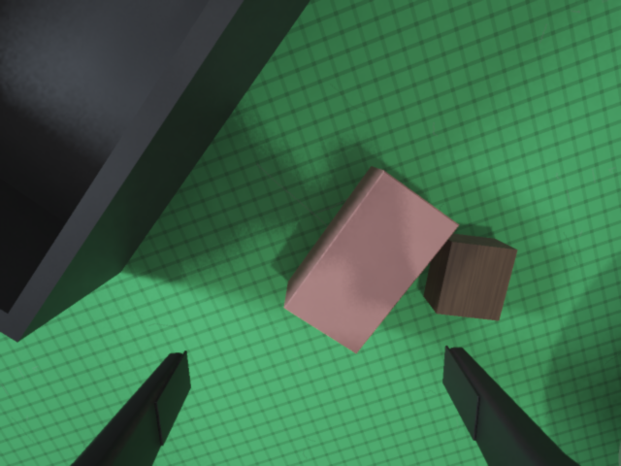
In the gripper frame, how far must I translate up or down so I'm aligned with the block at [367, 259]?
Move 3.1 cm up.
If I'm the end effector, what's the offset to the block at [470, 277] from my fingertips?
Should be 7.2 cm right, 1.8 cm up and 4.3 cm forward.
from the fingertips, is the surface at [589, 390] under 8 cm away
No.
The block at [367, 259] sideways from the fingers: how far?
Best guess: 2.2 cm right.
how far to strafe and how far to raise or lower to aim at the surface at [4, 42]
You'd go 13.8 cm left and 12.1 cm up.
can u tell if the surface at [194, 340] is left or right of gripper
I'd say left.
